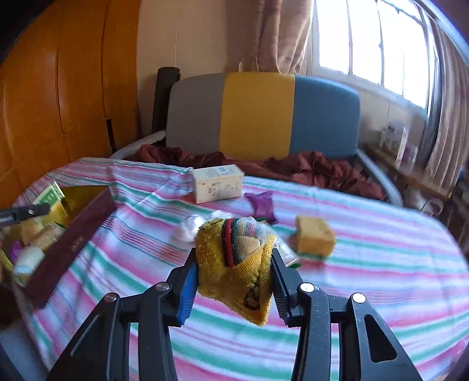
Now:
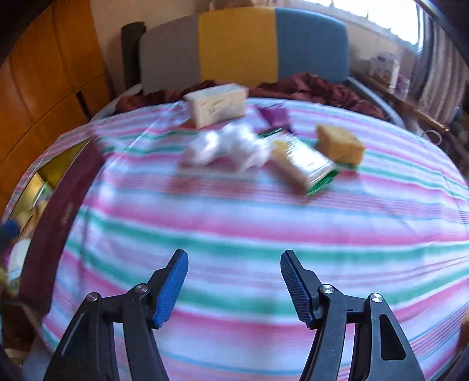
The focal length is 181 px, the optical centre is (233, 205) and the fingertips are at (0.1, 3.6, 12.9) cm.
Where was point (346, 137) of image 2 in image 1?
[320, 230]
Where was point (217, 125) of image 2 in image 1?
[213, 203]
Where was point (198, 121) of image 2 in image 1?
[197, 198]
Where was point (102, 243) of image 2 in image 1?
[100, 278]
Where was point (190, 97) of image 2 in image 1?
[194, 174]
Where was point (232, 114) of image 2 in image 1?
[228, 195]
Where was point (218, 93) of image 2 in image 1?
[217, 175]
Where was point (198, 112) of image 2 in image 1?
[198, 190]
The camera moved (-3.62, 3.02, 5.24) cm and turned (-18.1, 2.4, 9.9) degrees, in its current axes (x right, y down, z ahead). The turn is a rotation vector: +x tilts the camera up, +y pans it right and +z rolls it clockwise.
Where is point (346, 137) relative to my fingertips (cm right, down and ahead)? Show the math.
Same point in image 1: (320, 230)
Lens distortion: too large to triangulate
Estimated depth ≈ 20.0 cm
Right of the camera ≈ 15.6 cm
Down from the camera ≈ -9.4 cm
Offset = (right, down, depth) - fingertips = (15.6, -9.4, 20.0) - (0.1, 3.6, 12.9) = (15.5, -13.0, 7.1) cm
Between the fingers? no
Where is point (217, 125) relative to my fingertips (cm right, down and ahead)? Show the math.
Same point in image 1: (213, 203)
Lens distortion: too large to triangulate
Estimated depth ≈ 28.0 cm
Right of the camera ≈ -2.6 cm
Down from the camera ≈ -13.4 cm
Offset = (right, down, depth) - fingertips = (-2.6, -13.4, 28.0) - (0.1, 3.6, 12.9) = (-2.7, -17.0, 15.1) cm
Between the fingers? no
